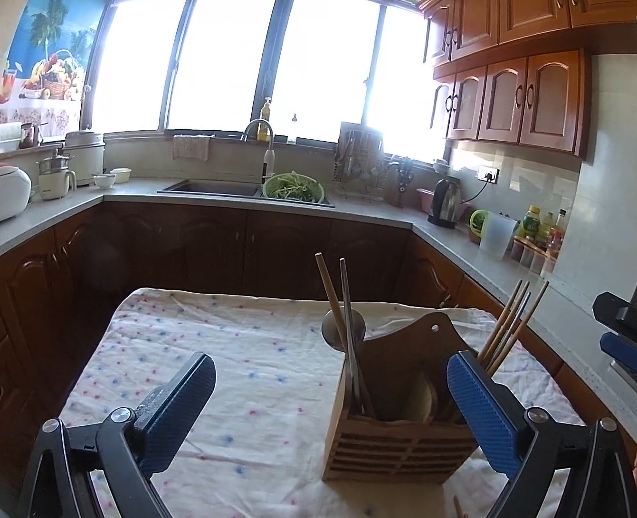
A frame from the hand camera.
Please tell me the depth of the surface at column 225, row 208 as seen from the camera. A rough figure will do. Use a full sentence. From where the picture was taken, the surface at column 225, row 208 is about 116 centimetres away.
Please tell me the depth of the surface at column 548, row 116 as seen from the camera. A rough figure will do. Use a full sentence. From where the picture was taken, the surface at column 548, row 116 is about 73 centimetres away.
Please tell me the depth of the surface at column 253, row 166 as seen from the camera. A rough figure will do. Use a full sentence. From where the picture was taken, the surface at column 253, row 166 is about 161 centimetres away.
